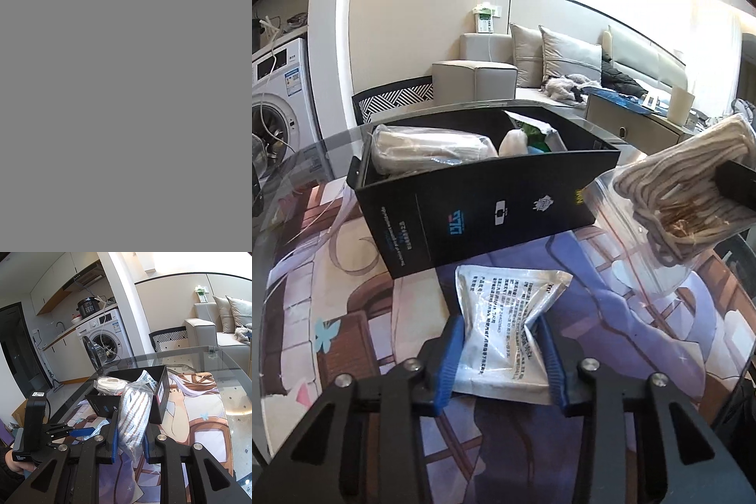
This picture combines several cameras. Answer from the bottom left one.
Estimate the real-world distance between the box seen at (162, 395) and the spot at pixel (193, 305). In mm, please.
roughly 1562mm
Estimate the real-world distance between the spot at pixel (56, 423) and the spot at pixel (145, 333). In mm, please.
roughly 1317mm
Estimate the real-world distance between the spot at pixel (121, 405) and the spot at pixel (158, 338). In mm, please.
roughly 1662mm
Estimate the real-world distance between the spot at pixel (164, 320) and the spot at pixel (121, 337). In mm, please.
roughly 724mm
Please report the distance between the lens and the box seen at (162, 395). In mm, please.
That's 229mm.
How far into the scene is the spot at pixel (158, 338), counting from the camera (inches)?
Roughly 62.4in from the viewpoint.
